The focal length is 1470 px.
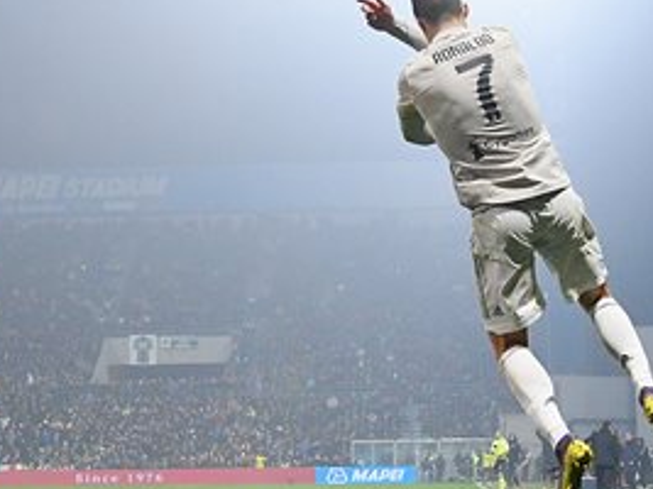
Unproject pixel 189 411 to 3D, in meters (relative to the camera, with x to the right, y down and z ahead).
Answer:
(-6.24, 7.63, 66.93)

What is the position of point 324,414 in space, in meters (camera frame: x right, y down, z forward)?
(-0.11, 7.67, 66.21)

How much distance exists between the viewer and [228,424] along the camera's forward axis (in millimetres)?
65820

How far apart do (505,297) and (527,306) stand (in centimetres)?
12

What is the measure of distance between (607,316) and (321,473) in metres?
52.9

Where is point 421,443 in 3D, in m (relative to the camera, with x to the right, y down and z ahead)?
(3.95, 8.25, 60.67)

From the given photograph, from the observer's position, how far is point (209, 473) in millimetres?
60004

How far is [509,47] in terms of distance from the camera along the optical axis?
674 cm

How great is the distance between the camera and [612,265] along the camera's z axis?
53.1 meters

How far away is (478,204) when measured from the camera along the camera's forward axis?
670 cm

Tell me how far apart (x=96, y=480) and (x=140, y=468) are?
2730 mm

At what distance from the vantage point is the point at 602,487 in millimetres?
29566

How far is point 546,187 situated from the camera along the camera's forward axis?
6627 mm

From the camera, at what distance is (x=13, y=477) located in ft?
194

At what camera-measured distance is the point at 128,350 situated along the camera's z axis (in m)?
70.9
